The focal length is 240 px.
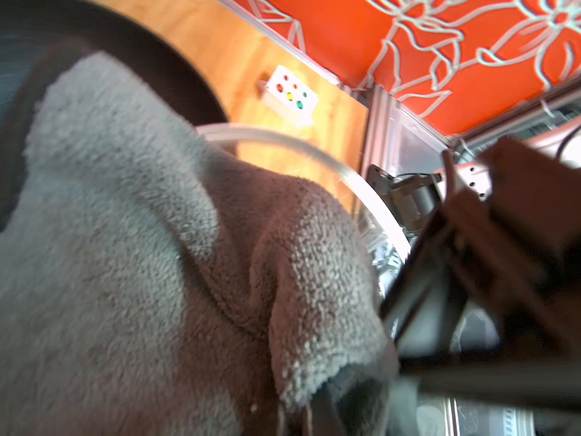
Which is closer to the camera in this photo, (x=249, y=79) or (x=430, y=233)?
(x=430, y=233)

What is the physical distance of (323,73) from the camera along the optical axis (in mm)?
565

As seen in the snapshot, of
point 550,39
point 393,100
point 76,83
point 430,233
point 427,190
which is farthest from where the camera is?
point 393,100

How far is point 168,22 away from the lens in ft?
1.232

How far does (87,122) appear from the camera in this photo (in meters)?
0.071

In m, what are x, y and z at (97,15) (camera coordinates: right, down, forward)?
(-0.202, -0.199, 0.252)

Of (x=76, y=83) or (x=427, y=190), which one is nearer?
(x=76, y=83)

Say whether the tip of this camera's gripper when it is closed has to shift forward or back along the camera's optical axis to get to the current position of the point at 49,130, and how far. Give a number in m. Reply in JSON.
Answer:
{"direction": "back", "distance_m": 0.027}

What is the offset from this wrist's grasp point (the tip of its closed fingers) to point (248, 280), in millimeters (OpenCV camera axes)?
(-19, -24, 5)

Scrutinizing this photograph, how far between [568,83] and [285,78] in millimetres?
553

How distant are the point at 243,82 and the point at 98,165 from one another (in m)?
0.392

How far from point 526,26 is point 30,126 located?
25.63 inches

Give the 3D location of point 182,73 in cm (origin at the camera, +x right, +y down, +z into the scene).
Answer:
(-12.8, -16.1, 28.7)

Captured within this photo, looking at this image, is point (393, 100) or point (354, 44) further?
point (393, 100)

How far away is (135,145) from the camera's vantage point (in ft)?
0.257

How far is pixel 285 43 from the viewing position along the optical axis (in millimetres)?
527

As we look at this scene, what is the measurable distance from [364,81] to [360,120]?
0.428 ft

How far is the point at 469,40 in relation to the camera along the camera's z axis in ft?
1.461

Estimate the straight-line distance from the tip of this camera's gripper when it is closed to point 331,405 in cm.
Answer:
3.2

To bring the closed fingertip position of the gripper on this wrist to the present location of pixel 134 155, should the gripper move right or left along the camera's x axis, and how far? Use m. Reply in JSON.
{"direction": "left", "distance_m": 0.052}

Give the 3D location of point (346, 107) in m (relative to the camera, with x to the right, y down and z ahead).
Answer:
(0.121, -0.220, 0.510)

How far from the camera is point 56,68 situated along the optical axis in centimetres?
6.8

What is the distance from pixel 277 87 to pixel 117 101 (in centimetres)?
36.5

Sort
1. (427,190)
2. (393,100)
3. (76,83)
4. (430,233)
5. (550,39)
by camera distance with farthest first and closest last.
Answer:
1. (393,100)
2. (550,39)
3. (427,190)
4. (430,233)
5. (76,83)

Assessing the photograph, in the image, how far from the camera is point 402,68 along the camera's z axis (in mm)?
529

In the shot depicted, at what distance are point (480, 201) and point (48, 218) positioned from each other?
0.494ft

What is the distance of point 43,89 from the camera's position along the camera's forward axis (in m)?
0.066
